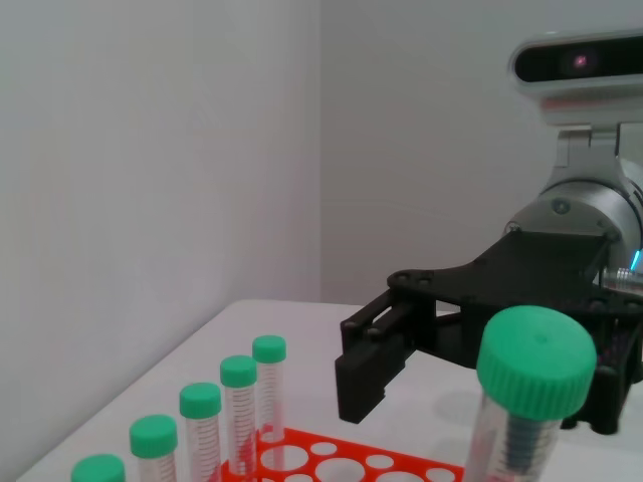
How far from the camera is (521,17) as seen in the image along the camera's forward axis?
1001mm

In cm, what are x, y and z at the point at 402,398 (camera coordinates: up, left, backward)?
(-13.5, -7.7, -53.7)

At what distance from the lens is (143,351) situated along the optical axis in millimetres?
604

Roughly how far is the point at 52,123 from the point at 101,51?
8.9 cm

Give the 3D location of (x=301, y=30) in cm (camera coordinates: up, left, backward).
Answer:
(34.9, 2.1, -100.7)

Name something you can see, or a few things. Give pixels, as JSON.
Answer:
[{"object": "tube", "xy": [532, 377]}]

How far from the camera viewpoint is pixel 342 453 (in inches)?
14.50

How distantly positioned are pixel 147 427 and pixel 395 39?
926mm

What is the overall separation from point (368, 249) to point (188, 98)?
23.12 inches

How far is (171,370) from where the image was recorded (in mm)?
592

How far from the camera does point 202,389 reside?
312 mm

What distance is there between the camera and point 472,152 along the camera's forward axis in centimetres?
107.5

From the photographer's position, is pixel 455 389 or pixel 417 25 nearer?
pixel 455 389

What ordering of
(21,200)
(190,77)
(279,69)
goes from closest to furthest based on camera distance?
(21,200), (190,77), (279,69)

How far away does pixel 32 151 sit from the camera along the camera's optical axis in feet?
1.477

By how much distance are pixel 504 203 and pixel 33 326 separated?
0.834m

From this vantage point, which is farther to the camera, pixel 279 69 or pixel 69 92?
pixel 279 69

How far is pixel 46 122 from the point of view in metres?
0.462
